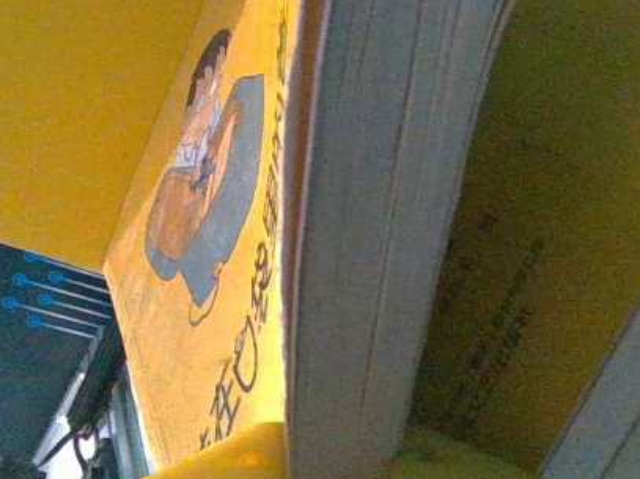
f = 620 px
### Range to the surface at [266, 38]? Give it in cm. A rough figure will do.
16cm

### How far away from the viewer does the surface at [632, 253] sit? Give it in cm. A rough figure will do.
8cm

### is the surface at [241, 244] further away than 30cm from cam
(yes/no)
no

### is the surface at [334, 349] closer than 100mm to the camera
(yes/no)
yes

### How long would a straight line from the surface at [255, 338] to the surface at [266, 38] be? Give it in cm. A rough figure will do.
8cm

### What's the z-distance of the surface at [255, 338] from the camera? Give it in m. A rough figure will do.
0.12m

